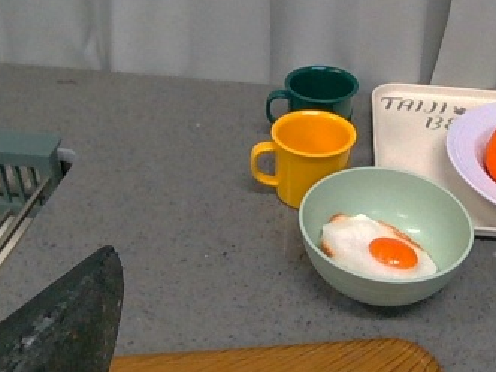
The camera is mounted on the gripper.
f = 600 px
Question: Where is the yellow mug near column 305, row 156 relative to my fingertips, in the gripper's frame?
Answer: 1.5 centimetres left / 19.1 centimetres down / 37.4 centimetres forward.

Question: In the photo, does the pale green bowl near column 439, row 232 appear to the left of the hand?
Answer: No.

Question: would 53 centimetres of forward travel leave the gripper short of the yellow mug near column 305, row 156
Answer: No.

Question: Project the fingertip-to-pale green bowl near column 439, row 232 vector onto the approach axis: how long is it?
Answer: 31.7 centimetres.

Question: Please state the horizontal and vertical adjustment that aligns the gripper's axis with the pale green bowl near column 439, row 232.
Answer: 9.6 centimetres right / 23.1 centimetres down.

